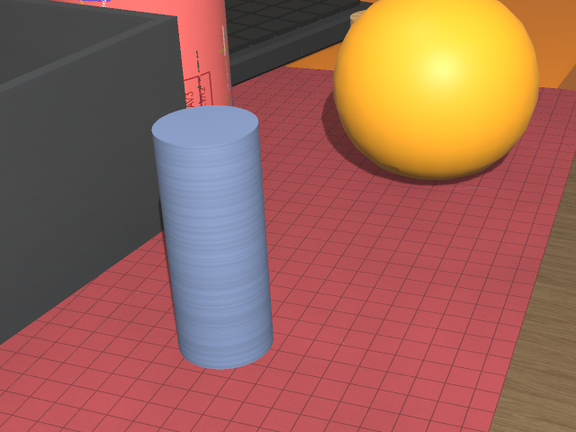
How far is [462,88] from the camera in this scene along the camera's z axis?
13.05 inches

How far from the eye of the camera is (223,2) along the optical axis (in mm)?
406

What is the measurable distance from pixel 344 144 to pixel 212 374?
0.168m

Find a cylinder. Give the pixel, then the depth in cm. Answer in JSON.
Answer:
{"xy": [215, 233], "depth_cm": 25.2}

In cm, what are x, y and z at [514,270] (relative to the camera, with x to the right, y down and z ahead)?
(7.5, 1.8, 31.3)

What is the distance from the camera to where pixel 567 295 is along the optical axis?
150.0cm

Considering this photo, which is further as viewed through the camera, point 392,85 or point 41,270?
point 392,85

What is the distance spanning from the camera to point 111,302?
30.7 centimetres

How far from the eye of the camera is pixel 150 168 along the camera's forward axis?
1.103ft

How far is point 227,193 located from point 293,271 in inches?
3.06

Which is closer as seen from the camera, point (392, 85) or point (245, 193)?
point (245, 193)

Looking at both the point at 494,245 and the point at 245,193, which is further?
the point at 494,245

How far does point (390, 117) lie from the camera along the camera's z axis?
1.117 ft

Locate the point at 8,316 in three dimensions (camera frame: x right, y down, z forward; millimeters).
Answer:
(-86, 31, 290)

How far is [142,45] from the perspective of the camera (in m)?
0.319

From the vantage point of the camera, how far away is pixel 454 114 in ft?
1.096

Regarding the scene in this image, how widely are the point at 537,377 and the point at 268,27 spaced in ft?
3.080

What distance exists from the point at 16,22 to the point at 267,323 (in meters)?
0.172
